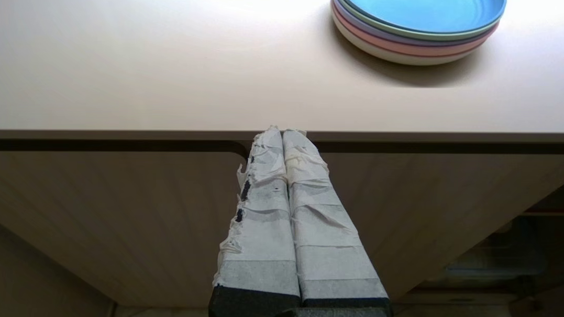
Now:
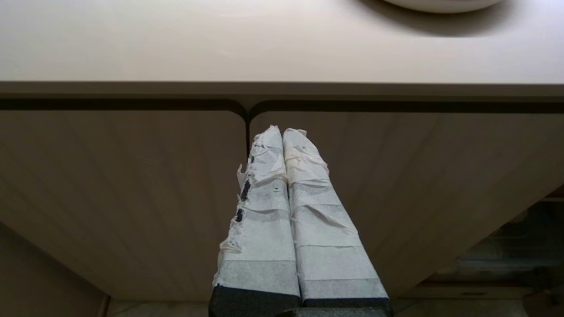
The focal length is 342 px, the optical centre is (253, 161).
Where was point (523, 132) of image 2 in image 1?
[488, 168]
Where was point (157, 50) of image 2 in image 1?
[171, 100]
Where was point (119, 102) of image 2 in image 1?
[138, 144]
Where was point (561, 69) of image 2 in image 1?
[515, 119]
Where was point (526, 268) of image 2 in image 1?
[509, 276]
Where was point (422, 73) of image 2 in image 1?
[398, 122]
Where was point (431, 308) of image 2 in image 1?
[422, 313]
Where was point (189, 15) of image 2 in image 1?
[198, 66]
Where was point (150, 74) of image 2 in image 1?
[166, 123]
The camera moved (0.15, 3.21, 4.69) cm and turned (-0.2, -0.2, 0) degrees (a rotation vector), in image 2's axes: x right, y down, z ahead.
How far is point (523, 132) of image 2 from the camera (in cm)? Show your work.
Match in image 1: (488, 168)
Lens distortion: small
Without the rotation = (488, 168) rotated by (0.2, 0.2, 0) degrees = (490, 167)
Shift in y = 167 − 132 = 35 px
Pixels from centre = 167 − 161 = 6 px
Depth = (focal length × move down − pixels from centre × move ahead) / shift = (342 × 3.21 − 6 × 4.69) / 35 = (1097.82 − 28.14) / 35 = 1069.68 / 35 = 30.6 cm
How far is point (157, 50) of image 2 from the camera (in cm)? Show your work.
Match in image 1: (171, 100)
Lens distortion: small
Without the rotation = (171, 100) rotated by (0.2, 0.2, 0) degrees = (172, 99)
Shift in y = 99 − 50 = 49 px
Pixels from centre = 99 − 161 = -62 px
Depth = (focal length × move down − pixels from centre × move ahead) / shift = (342 × 3.21 − (-62) × 4.69) / 49 = (1097.82 − (-290.78)) / 49 = 1388.6 / 49 = 28.3 cm
